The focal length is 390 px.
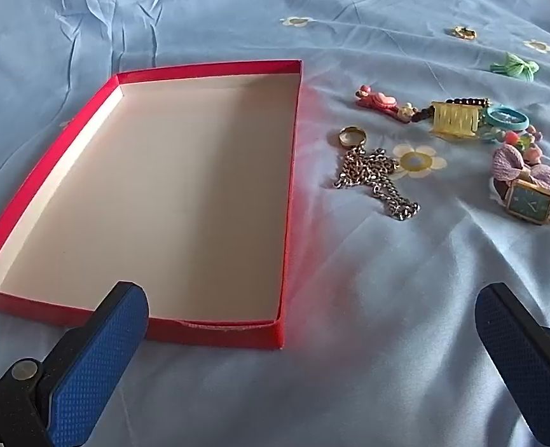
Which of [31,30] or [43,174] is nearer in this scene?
[43,174]

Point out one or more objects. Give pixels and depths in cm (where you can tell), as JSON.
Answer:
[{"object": "shallow red box", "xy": [281, 201]}, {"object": "gold watch", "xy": [533, 201], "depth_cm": 21.2}, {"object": "green bow", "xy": [514, 66], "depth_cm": 31.8}, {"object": "small gold ring", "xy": [464, 32]}, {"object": "silver chain", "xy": [374, 175]}, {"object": "purple bow", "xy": [517, 166], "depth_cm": 22.6}]

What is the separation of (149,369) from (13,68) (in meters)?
0.527

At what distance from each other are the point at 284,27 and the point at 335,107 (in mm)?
198

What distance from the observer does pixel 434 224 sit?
23.0 cm

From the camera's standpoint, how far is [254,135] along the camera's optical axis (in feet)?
1.066

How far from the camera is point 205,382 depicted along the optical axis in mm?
185

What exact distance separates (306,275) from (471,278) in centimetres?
9.2

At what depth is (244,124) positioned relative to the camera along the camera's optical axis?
0.339 metres

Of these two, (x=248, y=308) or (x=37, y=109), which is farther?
(x=37, y=109)

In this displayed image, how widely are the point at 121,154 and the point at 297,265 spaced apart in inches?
7.88

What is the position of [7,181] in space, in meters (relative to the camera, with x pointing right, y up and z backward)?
(-0.254, 0.030, -0.306)

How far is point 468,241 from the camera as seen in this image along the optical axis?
0.694 feet

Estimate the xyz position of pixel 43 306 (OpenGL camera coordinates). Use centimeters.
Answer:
(-13.2, -5.0, -19.2)

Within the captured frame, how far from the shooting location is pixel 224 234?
25.3cm

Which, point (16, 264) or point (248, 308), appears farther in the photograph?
point (16, 264)

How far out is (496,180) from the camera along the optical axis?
239mm

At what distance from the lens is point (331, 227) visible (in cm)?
24.3
